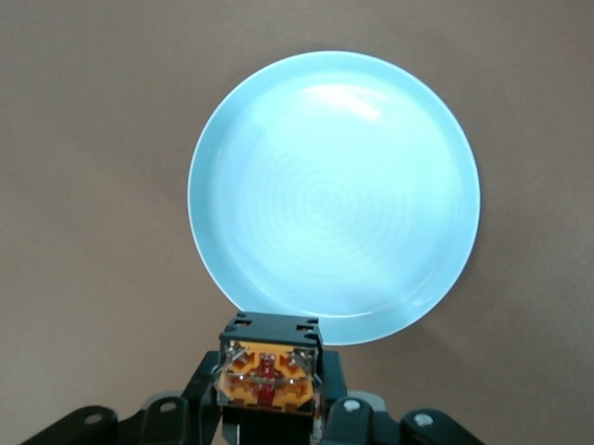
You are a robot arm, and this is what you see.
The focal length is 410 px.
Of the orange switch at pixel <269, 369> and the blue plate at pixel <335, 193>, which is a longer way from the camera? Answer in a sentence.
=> Between the orange switch at pixel <269, 369> and the blue plate at pixel <335, 193>, the one lying at greater depth is the blue plate.
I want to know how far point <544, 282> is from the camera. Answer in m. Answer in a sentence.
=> The z-distance from the camera to point <544, 282> is 0.248 m.
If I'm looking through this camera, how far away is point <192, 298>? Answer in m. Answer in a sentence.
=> From where the picture was taken, point <192, 298> is about 0.311 m away.
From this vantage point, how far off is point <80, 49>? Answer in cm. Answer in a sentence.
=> The camera sees point <80, 49> at a depth of 29.8 cm.
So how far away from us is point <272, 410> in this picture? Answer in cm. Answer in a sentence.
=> The distance from the camera to point <272, 410> is 13.2 cm.
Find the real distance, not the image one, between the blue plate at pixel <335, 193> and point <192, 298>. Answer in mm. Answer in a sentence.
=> The blue plate at pixel <335, 193> and point <192, 298> sit about 139 mm from each other.
